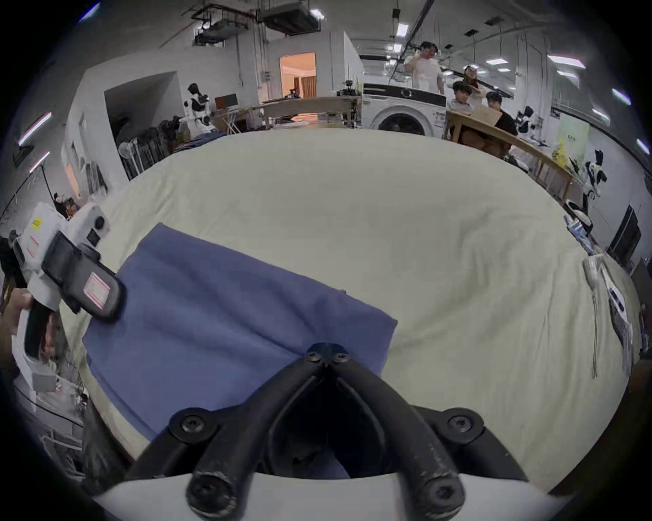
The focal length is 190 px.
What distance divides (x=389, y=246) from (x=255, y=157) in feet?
1.41

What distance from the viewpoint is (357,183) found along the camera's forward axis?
285mm

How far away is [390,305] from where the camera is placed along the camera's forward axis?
0.14 m

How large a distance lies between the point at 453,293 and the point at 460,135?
208.5 centimetres

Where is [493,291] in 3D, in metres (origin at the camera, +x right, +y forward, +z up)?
(0.162, 0.139, -0.030)

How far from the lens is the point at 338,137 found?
22.60 inches

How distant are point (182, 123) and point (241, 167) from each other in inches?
196.86

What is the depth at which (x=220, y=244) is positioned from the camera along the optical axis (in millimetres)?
194

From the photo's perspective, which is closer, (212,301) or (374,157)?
(212,301)

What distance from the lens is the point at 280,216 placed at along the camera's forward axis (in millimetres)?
224

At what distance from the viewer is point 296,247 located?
7.33 inches

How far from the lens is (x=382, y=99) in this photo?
3.089ft

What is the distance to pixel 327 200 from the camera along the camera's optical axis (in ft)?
0.81

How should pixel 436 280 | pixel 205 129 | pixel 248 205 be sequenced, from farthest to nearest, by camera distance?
pixel 205 129 → pixel 248 205 → pixel 436 280

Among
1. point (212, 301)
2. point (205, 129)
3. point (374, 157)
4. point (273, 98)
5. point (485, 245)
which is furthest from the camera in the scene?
point (273, 98)

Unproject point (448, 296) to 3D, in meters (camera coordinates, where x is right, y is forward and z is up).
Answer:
(0.103, 0.141, -0.030)

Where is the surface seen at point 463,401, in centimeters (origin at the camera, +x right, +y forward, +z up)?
(9.4, 8.6, -9.6)

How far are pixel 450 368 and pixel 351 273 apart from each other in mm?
109

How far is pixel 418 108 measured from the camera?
0.92 m

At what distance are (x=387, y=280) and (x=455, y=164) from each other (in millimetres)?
491

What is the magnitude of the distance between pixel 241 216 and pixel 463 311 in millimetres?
263

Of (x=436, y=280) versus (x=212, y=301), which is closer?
(x=212, y=301)
